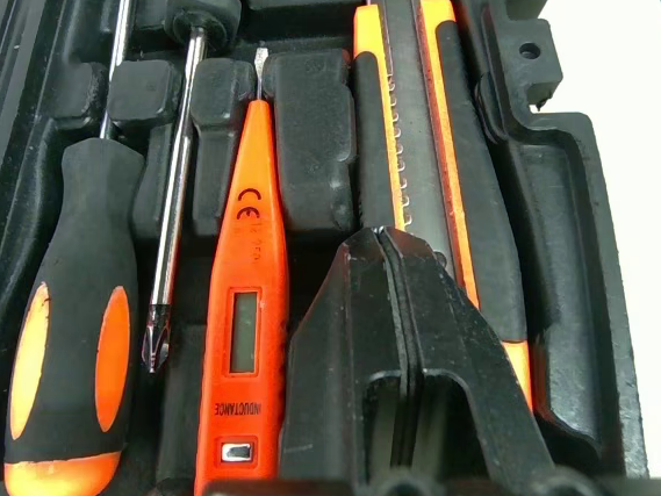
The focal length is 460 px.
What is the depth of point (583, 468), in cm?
8.4
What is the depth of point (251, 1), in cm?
13.3
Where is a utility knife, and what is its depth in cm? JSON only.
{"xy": [417, 137], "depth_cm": 11.3}
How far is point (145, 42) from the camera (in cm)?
13.8
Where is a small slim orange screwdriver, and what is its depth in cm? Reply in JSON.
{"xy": [238, 323], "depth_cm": 9.5}
